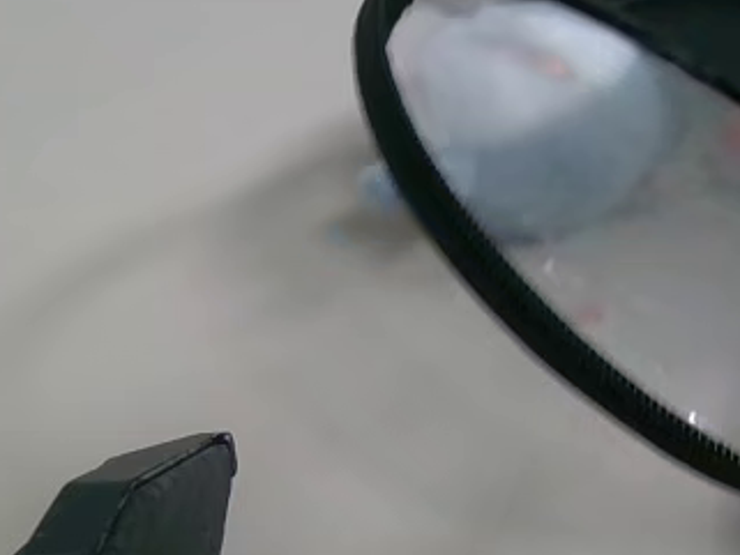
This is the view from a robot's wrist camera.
> distance from the surface at (127, 459) to the surface at (97, 500), in millimetres? Digits only.
16
> Let me check the distance from the surface at (473, 233) to the surface at (342, 289). Answer in millimetres. Digits only.
116
> Pick the nearer of the surface at (197, 457) and the surface at (473, 233).
surface at (197, 457)
> From the camera's point of view, is the surface at (97, 500) more than 34 mm away?
yes
> From this vantage point, how far off is the surface at (127, 459), in millimetres? Digits only.
93
